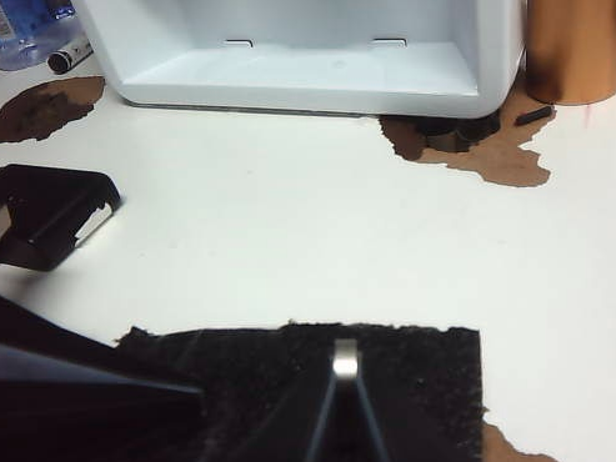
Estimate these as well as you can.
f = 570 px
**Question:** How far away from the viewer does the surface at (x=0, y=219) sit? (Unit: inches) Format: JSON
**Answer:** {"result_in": 8.3}

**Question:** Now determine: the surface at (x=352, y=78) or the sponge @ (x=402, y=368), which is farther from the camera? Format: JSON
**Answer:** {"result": "surface at (x=352, y=78)"}

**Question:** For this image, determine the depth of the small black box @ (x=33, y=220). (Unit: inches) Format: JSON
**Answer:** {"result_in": 10.0}

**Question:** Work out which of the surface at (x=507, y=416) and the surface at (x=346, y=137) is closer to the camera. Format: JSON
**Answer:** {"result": "surface at (x=507, y=416)"}

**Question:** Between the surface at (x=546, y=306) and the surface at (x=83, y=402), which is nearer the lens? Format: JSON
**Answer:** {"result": "surface at (x=83, y=402)"}

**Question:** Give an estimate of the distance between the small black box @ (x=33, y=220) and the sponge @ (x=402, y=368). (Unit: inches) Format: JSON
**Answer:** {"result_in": 7.4}

